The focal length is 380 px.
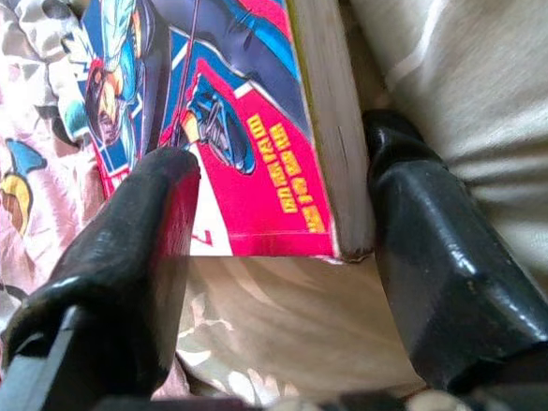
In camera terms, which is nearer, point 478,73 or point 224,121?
point 478,73

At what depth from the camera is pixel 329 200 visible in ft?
0.26

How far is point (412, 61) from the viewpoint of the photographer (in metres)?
0.08

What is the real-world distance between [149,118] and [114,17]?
58mm

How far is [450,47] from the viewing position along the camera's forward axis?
0.238 feet

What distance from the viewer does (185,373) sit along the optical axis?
241 millimetres

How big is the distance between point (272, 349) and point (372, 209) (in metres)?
0.11

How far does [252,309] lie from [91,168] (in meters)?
0.16

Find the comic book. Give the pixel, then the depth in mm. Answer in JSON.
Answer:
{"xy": [212, 118], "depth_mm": 119}

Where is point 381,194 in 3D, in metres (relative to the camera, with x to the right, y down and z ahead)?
(0.023, -0.002, 0.079)

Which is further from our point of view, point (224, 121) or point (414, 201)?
point (224, 121)

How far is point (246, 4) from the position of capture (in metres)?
0.09

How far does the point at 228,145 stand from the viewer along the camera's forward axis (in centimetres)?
11.3

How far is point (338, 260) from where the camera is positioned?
3.20 inches

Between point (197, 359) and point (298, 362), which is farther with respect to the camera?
point (197, 359)

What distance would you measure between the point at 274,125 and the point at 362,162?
23 mm

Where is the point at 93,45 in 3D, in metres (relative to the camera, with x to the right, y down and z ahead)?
(-0.107, -0.094, 0.218)

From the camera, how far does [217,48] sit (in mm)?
106
